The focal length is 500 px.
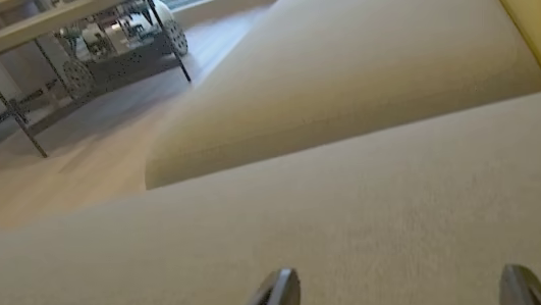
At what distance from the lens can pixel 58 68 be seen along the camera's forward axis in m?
2.857

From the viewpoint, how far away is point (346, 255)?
0.286 m

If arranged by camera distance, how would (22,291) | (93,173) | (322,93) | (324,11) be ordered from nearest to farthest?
1. (22,291)
2. (322,93)
3. (324,11)
4. (93,173)

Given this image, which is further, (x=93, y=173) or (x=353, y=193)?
(x=93, y=173)

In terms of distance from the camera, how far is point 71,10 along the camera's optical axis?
2.086 m

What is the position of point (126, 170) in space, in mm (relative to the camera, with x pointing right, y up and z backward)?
(-440, -63, -1728)

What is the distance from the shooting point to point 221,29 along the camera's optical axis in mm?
3222

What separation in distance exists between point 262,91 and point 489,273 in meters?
0.537

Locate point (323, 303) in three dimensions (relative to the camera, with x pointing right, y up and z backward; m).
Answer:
(0.027, -0.079, -0.259)

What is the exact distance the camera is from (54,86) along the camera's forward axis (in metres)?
3.048

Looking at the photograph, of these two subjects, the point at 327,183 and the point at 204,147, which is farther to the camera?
the point at 204,147

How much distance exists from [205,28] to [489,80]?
305.5cm

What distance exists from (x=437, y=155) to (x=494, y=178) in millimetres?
58

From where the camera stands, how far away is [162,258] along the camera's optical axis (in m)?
0.376

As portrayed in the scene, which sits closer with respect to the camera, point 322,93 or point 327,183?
point 327,183

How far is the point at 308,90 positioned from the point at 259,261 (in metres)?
0.395

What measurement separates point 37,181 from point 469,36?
5.705 feet

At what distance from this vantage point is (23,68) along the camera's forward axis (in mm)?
2913

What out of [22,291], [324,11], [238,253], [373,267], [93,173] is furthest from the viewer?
[93,173]

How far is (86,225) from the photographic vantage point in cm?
49.2

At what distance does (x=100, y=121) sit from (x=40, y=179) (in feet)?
1.438

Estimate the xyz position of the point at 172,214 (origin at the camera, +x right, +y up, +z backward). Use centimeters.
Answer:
(-7.7, -5.2, -43.7)

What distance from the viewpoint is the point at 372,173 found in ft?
1.179
